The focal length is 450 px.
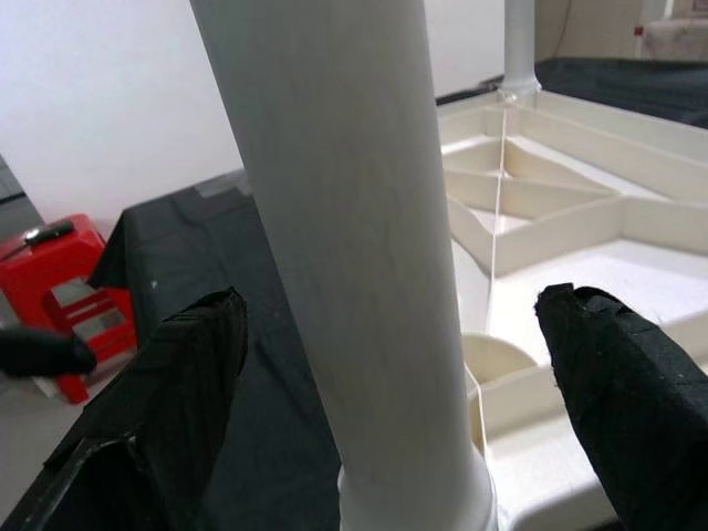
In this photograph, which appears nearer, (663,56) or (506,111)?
(506,111)

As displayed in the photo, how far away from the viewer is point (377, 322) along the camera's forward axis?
0.091 m

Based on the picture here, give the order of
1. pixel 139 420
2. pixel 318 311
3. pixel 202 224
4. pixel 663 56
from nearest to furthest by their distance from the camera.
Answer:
pixel 139 420 → pixel 318 311 → pixel 202 224 → pixel 663 56

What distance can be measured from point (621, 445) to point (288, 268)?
0.067 metres

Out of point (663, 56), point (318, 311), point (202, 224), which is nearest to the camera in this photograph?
point (318, 311)

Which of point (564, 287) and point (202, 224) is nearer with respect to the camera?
point (564, 287)

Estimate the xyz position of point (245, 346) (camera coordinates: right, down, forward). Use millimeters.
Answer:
(-25, 20, 103)

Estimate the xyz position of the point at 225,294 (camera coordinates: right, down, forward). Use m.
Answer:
(-0.029, 0.008, 0.100)

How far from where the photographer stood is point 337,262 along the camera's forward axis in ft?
0.280

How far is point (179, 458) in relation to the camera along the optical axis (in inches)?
2.74

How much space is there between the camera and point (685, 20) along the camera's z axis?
2.847 ft

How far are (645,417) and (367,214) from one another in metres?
0.054

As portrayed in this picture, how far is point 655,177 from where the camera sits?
338 mm

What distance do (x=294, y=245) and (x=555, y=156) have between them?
400 millimetres

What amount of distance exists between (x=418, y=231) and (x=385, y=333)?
2.2 cm

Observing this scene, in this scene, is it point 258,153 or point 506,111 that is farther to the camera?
point 506,111

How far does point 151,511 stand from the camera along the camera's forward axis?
6.3 cm

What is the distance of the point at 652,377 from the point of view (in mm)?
67

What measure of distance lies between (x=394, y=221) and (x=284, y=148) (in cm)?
2.4

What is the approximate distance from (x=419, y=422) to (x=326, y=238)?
0.052 meters

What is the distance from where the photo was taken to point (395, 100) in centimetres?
7.4

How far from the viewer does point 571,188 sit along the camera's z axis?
0.336m

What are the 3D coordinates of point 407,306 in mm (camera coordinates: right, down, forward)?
(11, 9, 92)
